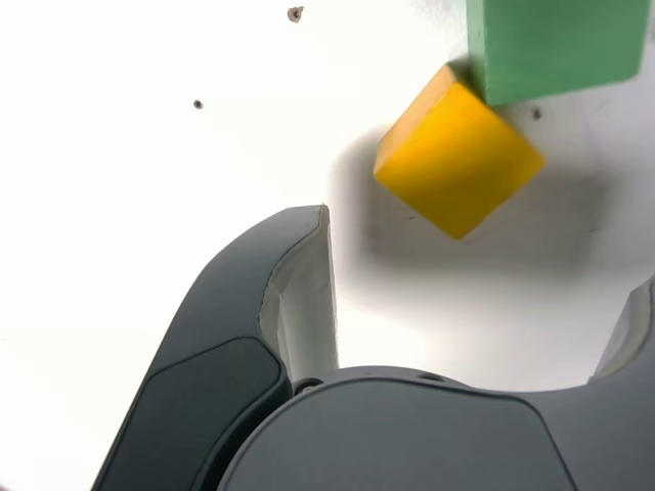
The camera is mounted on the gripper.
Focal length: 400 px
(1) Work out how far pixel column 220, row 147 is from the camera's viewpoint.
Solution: Approx. 187 mm.
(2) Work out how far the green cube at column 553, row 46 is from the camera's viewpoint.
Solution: Approx. 110 mm.
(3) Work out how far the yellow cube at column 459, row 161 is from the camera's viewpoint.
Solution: Approx. 131 mm.
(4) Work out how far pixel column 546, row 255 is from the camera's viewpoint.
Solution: Approx. 185 mm.
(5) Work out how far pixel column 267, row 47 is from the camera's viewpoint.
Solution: Approx. 160 mm.
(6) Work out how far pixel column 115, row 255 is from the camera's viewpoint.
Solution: Approx. 235 mm.
